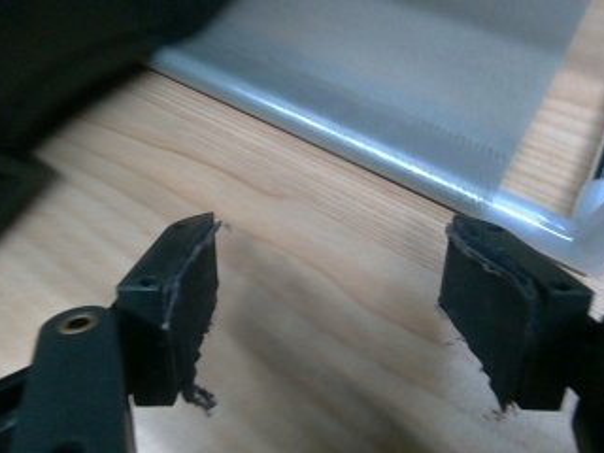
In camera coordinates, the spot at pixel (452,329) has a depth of 0.11 m.
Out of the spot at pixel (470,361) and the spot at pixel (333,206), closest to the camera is the spot at pixel (470,361).
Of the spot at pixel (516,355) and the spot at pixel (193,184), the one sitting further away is the spot at pixel (193,184).
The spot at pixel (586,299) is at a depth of 0.06 m.
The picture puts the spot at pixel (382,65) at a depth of 0.16 m.
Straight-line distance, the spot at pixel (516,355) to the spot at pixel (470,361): 0.04 m.
